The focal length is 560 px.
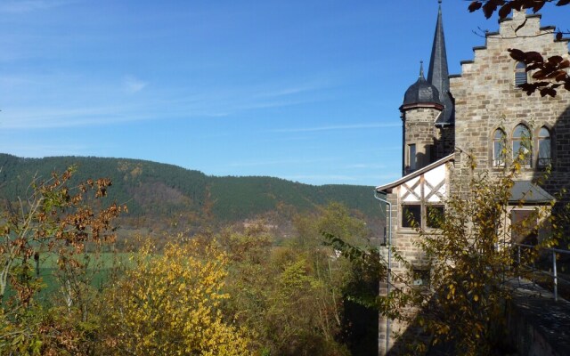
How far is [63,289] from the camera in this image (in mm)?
14367

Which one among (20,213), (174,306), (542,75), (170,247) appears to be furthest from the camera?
(170,247)

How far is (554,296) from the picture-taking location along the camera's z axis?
6355mm

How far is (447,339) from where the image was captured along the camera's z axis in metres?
5.76

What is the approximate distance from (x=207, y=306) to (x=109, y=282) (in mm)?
2922

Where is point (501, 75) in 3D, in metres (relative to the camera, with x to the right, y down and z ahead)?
(6.60, -3.13, 17.12)

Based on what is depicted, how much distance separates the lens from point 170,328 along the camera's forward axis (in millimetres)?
13711

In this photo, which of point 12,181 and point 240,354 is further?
point 240,354

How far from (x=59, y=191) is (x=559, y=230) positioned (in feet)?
19.2

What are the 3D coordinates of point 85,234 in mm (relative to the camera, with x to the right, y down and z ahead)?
(-2449, 696, 6918)

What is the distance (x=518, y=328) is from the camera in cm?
554

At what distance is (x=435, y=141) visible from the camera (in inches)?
827

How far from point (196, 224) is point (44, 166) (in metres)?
41.5

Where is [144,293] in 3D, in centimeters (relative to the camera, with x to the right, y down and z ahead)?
(-372, 306, 1491)

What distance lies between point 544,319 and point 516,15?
13865mm

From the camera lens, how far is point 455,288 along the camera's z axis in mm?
5938

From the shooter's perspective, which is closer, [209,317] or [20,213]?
[20,213]

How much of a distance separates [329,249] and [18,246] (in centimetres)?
3405

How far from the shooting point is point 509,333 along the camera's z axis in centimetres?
587

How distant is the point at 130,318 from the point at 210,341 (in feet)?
6.65

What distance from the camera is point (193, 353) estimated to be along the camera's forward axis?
14.7 metres

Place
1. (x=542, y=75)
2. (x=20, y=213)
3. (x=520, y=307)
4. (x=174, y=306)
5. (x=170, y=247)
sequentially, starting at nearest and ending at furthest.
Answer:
(x=542, y=75) → (x=520, y=307) → (x=20, y=213) → (x=174, y=306) → (x=170, y=247)

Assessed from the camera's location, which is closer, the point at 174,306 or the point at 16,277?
the point at 16,277
